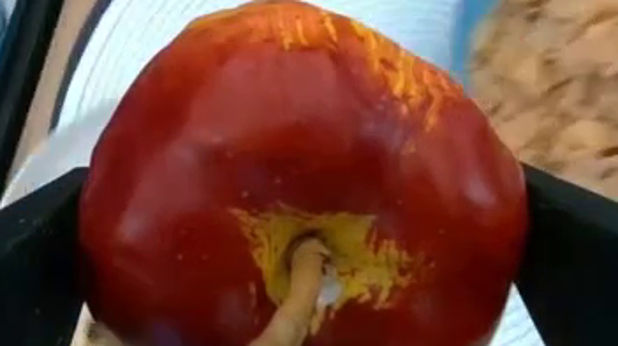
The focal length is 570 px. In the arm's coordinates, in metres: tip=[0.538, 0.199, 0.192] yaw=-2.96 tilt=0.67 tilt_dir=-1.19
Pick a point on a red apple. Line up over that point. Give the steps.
Red apple: pixel (300, 203)
Where the gripper would land: (290, 199)
Gap right in the picture ≈ 0.003 m
Gap up in the picture ≈ -0.005 m
Picture right, in the arm's axes = (cos(yaw), sin(yaw)) = (cos(-2.96), sin(-2.96)) = (-0.984, -0.181)
Picture up, in the arm's axes = (-sin(yaw), cos(yaw)) = (0.181, -0.984)
Move = gap right * picture right + gap up * picture up = 0.003 * (-0.984, -0.181) + (-0.005) * (0.181, -0.984) = (-0.004, 0.004) m
Target = tip + move = (0.538, 0.199) + (-0.004, 0.004) = (0.534, 0.203) m
Length of the move = sqrt((-0.004)^2 + 0.004^2) = 0.006 m
Lined up to begin with (within 0.02 m)? 0.006 < 0.02, so yes
